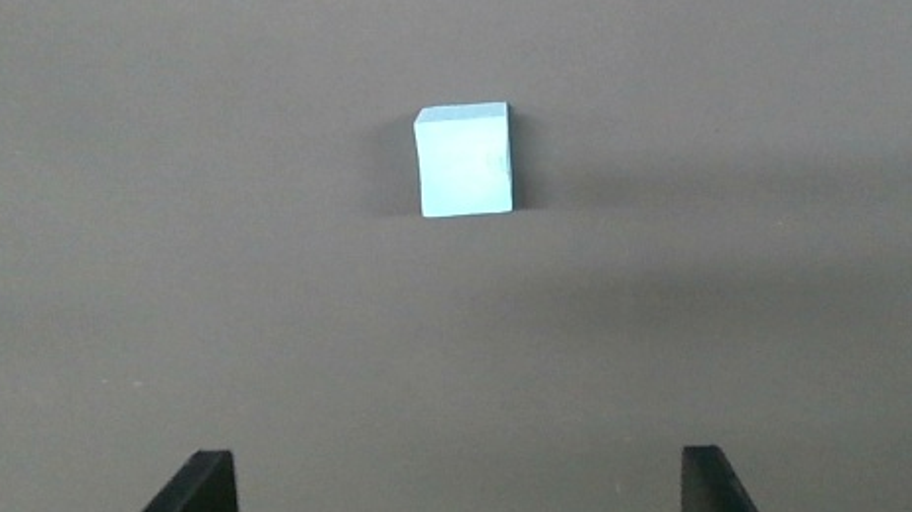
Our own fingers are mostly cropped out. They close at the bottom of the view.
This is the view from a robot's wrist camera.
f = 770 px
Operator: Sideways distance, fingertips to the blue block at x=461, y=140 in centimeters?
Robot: left by 2.1
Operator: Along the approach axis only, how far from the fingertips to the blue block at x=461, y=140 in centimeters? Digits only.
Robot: 32.1
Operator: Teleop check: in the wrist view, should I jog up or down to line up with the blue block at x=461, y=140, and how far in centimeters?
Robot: up by 7.7
